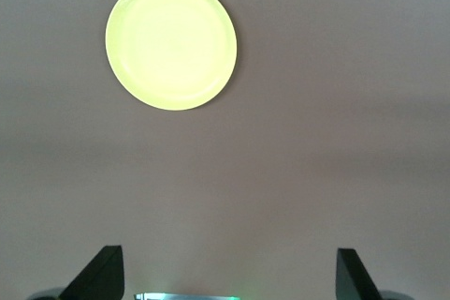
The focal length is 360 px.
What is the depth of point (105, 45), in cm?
53.0
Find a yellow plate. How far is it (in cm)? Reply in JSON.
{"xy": [171, 38], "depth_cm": 52.3}
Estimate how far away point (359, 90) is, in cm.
55.1
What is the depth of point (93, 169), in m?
0.593
